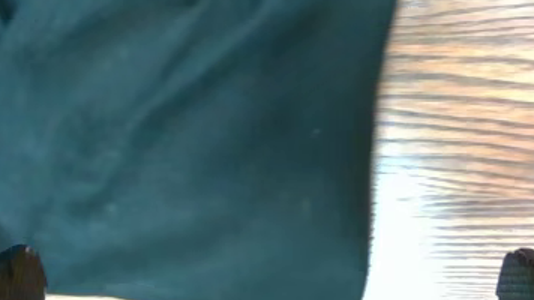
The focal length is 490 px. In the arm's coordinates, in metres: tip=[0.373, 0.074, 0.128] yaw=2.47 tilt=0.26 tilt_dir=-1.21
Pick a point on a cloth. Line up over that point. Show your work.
Cloth: pixel (102, 50)
Spot straight below the gripper: (337, 88)
Error right in the picture ~ -0.103 m
Error up in the picture ~ 0.017 m
Picture right, in the arm's axes = (cos(yaw), sin(yaw)) = (cos(2.47), sin(2.47)) = (-0.783, 0.622)
Picture up, in the arm's axes = (-sin(yaw), cos(yaw)) = (-0.622, -0.783)
Move = error right * picture right + error up * picture up = -0.103 * (-0.783, 0.622) + 0.017 * (-0.622, -0.783) = (0.070, -0.077) m
Goal = tip + move = (0.373, 0.074) + (0.070, -0.077) = (0.443, -0.003) m
Length of the move = sqrt(0.070**2 + (-0.077)**2) = 0.104 m
Already lined up (within 0.02 m)? 0.104 >= 0.02, so no
